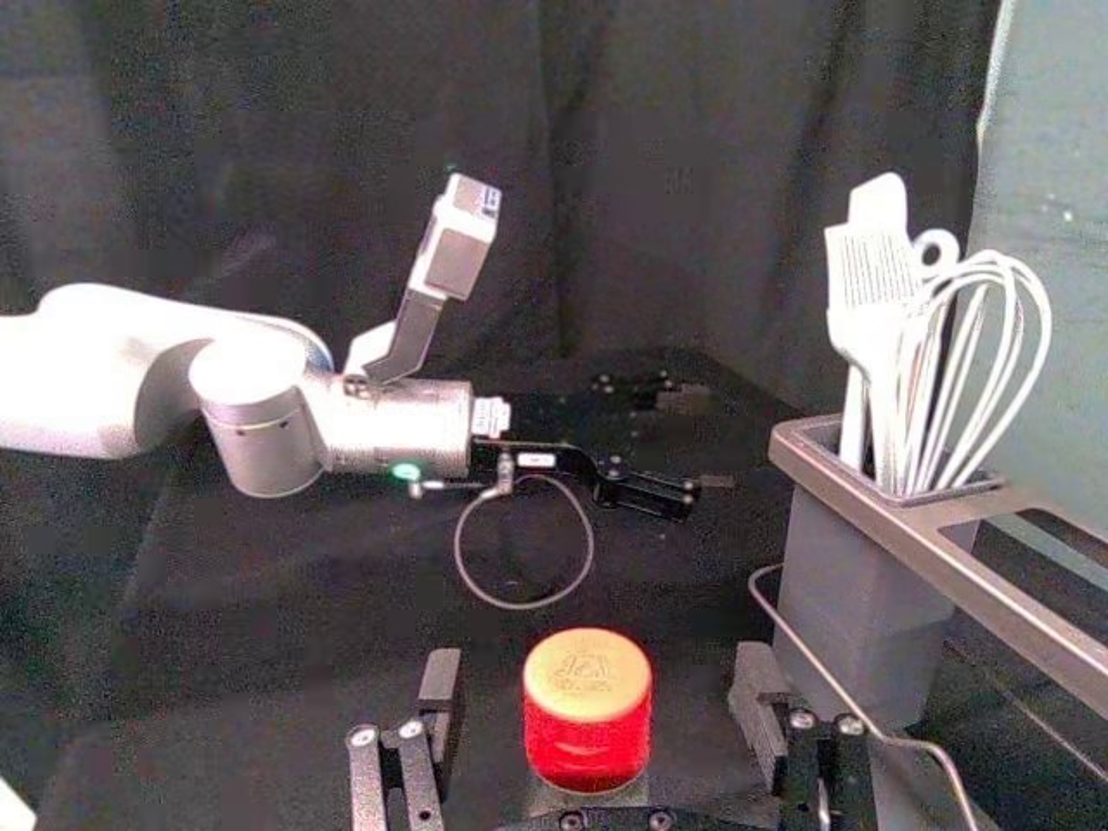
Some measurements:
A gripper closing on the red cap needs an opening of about 2.9 cm.
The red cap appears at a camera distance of 14.4 cm.
